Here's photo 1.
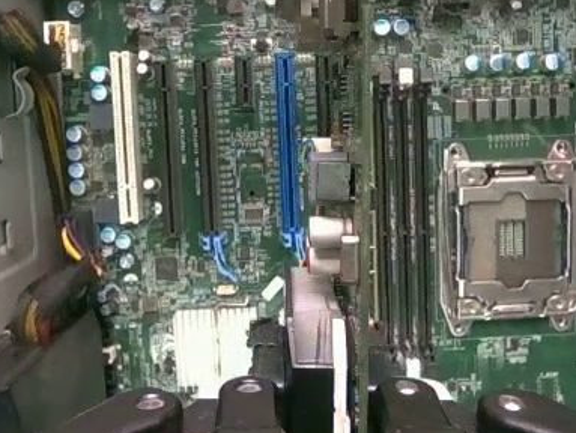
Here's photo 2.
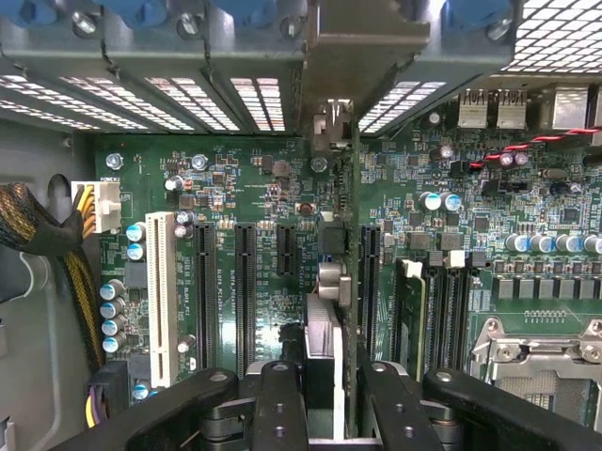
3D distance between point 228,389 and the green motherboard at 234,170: 11.2 cm.
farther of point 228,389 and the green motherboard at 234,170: The green motherboard at 234,170.
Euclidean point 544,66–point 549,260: 10.1 cm.
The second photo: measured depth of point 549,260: 18.9 cm.
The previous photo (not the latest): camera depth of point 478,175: 30.6 cm.
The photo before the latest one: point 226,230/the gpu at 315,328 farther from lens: Point 226,230.
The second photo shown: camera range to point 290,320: 19.1 cm.
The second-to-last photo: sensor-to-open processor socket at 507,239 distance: 31.3 cm.
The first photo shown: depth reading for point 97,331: 29.3 cm.
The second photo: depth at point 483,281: 19.0 cm.
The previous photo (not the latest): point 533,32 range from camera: 30.1 cm.
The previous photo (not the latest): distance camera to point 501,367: 32.6 cm.
